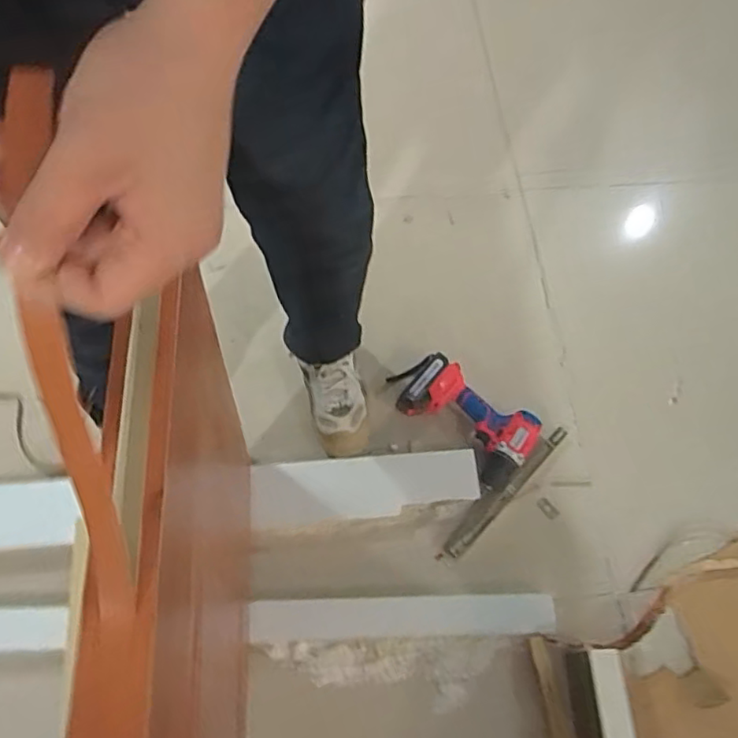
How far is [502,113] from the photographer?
55.86 inches

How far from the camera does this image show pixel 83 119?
22.5 cm

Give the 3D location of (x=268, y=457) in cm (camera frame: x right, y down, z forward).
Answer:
(-18.1, 16.0, 110.5)

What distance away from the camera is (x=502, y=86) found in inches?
56.85

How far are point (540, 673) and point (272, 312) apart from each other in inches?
30.45

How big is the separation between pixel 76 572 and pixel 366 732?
0.513m

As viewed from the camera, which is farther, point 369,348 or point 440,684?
point 369,348

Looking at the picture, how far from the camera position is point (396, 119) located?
137.9cm

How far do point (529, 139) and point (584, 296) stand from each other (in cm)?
41.4

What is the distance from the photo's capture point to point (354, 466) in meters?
1.057

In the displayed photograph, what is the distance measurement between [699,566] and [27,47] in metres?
1.150

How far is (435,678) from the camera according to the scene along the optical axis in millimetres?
956

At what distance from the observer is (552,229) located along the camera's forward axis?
1293 mm

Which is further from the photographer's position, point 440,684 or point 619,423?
point 619,423

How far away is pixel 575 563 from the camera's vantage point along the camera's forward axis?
1033 mm

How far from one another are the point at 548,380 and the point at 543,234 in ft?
1.103

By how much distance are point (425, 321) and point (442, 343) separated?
0.055m

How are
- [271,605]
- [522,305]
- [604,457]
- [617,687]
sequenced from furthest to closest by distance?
[522,305] > [604,457] > [271,605] > [617,687]

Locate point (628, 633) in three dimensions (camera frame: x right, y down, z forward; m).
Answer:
(0.426, 0.433, 0.994)

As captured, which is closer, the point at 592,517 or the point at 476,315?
the point at 592,517

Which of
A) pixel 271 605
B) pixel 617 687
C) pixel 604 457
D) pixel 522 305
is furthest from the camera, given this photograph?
pixel 522 305

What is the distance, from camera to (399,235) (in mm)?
1282

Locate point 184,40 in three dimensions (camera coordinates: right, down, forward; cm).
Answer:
(-6.9, -12.4, 23.1)
